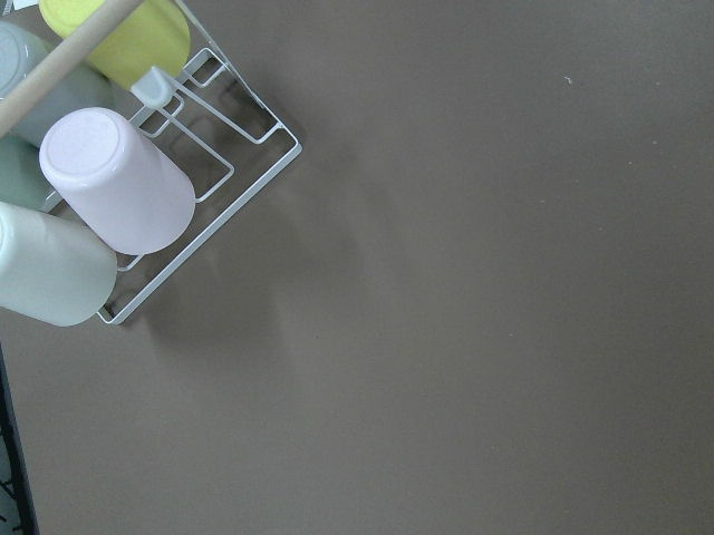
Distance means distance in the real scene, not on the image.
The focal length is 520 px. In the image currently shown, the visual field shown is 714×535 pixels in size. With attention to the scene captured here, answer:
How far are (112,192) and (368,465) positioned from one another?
27.4cm

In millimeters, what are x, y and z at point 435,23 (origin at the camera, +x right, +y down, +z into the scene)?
(68, -215, 452)

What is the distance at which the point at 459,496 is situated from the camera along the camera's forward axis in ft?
1.307

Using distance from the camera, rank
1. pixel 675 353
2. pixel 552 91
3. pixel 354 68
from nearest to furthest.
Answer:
1. pixel 675 353
2. pixel 552 91
3. pixel 354 68

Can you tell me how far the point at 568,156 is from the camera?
0.421 meters

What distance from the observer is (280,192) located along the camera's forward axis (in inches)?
17.83

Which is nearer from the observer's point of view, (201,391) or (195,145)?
(201,391)

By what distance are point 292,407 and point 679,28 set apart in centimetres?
44.4

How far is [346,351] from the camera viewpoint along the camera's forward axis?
426 millimetres

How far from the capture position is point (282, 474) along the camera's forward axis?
0.420m

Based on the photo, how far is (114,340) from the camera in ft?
1.501

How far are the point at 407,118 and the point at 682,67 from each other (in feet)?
0.733

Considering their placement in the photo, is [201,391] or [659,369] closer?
[659,369]

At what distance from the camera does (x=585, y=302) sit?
404 mm

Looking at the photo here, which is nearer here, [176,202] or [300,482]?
[176,202]

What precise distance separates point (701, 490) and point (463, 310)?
21.3 centimetres

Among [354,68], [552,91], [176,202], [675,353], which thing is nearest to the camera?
[176,202]

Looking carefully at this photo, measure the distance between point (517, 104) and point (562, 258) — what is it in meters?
0.134

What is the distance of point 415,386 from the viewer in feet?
1.359

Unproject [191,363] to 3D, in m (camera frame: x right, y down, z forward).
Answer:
(-0.142, 0.080, 0.444)

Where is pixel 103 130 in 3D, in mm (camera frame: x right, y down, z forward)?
(-150, -83, 306)

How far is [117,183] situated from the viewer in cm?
30.7

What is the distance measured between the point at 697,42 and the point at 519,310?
26.2 centimetres
